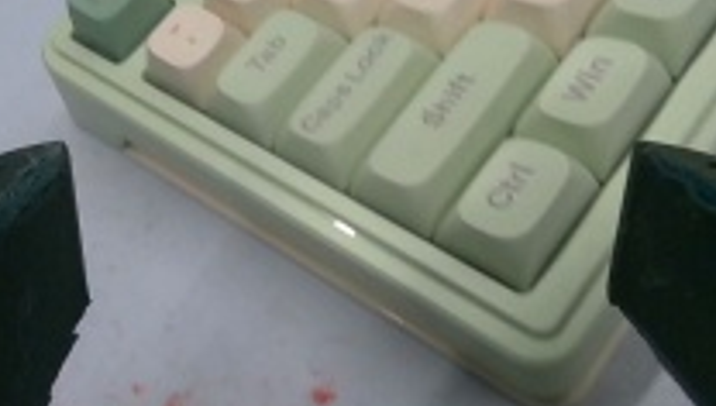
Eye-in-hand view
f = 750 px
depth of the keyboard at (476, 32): 13.8 centimeters.
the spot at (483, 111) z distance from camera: 12.9 centimeters.
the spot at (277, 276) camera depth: 15.9 centimeters.
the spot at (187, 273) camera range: 16.6 centimeters.
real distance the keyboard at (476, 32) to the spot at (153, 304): 9.0 centimeters.
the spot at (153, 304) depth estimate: 16.4 centimeters.
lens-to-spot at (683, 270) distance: 9.1 centimeters.
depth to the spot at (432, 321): 12.9 centimeters.
